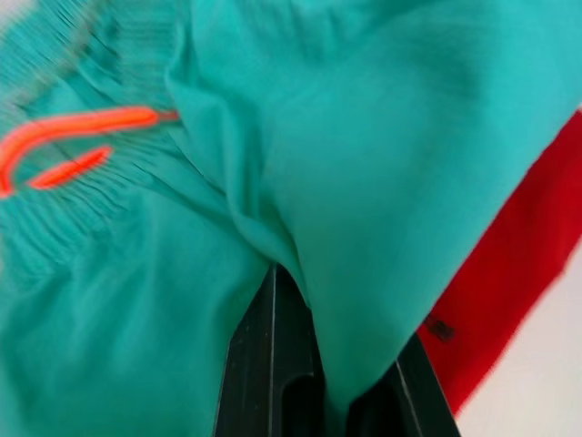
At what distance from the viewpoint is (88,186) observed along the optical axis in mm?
107

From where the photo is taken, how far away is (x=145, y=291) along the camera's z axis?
0.093m

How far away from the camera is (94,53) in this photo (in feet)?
0.405

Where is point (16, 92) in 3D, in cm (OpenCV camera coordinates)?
(-9.5, -4.3, 12.1)

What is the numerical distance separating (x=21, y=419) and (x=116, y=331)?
29mm

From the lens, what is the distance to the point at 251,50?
0.097m

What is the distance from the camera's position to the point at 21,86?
12.3 centimetres

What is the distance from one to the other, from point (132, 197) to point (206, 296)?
0.129ft

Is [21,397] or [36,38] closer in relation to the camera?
[21,397]

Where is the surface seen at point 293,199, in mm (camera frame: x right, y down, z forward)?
(1, -3, 76)

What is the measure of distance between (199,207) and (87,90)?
64 millimetres

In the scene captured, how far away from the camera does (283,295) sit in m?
0.068

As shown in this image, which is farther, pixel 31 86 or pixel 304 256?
pixel 31 86

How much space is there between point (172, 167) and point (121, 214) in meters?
0.020

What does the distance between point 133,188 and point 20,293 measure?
4.3 cm

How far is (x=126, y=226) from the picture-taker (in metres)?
0.102

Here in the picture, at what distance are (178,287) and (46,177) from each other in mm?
59

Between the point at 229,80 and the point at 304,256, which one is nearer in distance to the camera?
the point at 304,256

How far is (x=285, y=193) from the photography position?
0.079m

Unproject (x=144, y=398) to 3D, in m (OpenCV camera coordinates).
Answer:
(-0.036, 0.044, 0.085)

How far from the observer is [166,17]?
0.111 metres
